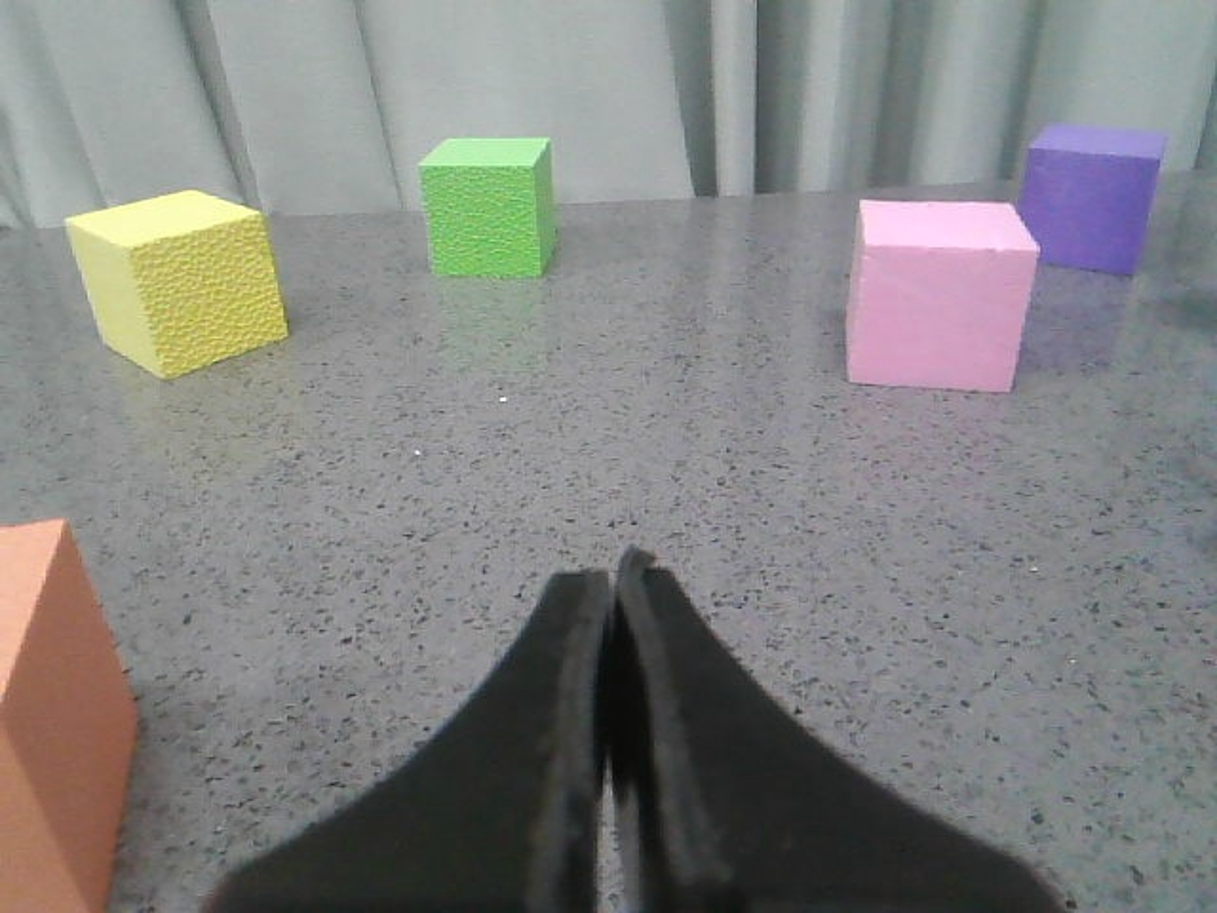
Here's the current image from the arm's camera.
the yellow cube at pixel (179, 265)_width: 8.3 centimetres.
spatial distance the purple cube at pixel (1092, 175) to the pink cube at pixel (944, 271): 17.5 centimetres.
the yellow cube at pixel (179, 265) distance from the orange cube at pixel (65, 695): 24.6 centimetres.
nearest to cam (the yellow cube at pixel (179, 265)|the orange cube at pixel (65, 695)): The orange cube.
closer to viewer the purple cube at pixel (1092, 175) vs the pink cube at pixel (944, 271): The pink cube.
